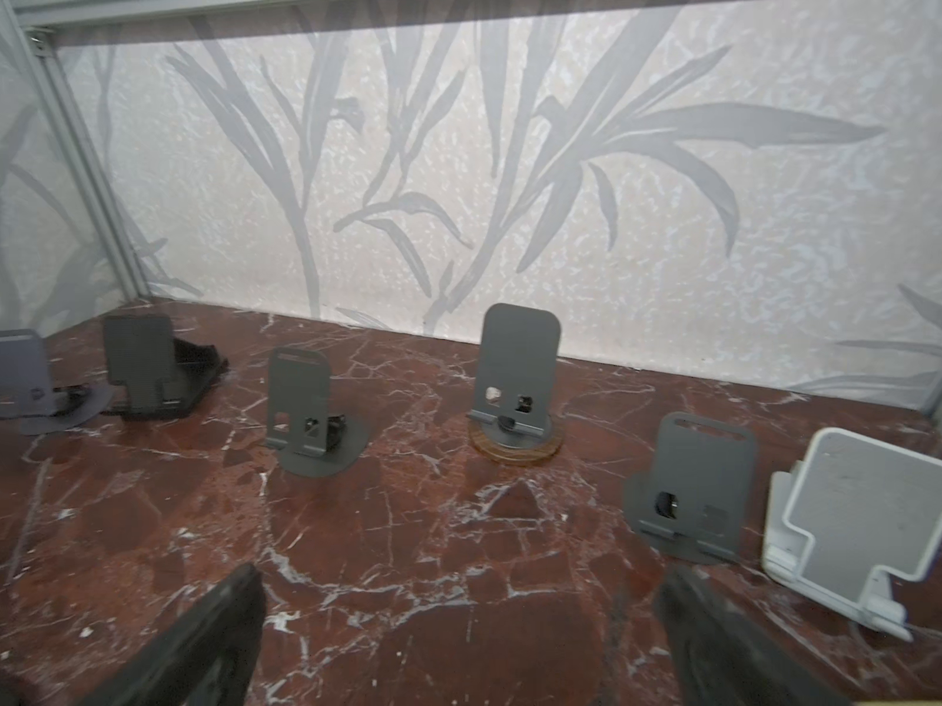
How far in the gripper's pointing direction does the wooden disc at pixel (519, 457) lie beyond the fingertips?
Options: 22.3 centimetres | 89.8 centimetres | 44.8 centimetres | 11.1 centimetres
22.3 centimetres
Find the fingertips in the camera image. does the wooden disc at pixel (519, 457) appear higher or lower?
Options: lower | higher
higher
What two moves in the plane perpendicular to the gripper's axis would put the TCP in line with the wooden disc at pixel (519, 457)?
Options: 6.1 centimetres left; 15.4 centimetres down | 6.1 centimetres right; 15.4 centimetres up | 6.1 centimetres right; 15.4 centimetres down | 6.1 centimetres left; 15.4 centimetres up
6.1 centimetres right; 15.4 centimetres down
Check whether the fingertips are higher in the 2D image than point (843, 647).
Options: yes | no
yes
